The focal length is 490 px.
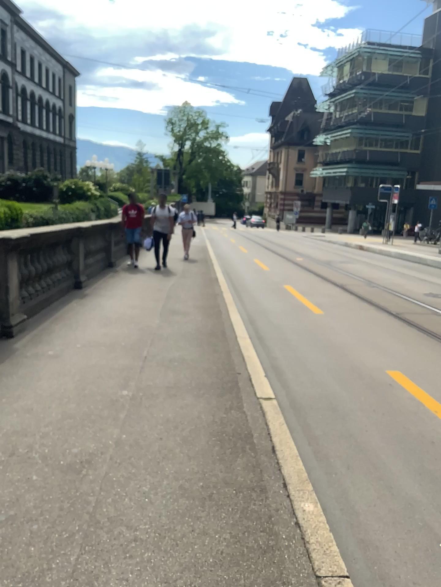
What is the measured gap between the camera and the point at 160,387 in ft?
13.9

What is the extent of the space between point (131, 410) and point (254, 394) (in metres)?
1.08

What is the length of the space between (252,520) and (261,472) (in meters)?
0.50

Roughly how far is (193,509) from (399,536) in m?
1.08

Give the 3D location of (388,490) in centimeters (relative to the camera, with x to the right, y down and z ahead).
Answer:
(102, 123, 298)

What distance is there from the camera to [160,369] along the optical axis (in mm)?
4730

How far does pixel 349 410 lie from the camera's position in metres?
4.26

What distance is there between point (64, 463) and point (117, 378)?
152 centimetres

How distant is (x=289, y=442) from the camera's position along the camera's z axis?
3387 millimetres

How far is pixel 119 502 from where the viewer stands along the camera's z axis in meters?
2.54

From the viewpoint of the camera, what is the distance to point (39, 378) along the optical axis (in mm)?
4242

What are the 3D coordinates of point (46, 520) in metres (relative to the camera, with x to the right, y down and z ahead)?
(-0.83, 1.11, 2.35)

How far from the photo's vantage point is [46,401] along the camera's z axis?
148 inches

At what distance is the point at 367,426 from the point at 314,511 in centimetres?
148

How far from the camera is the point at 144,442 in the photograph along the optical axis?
3.21 metres

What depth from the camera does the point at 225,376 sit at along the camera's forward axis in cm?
470

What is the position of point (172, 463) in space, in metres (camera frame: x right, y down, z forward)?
(-0.28, 1.06, 2.97)
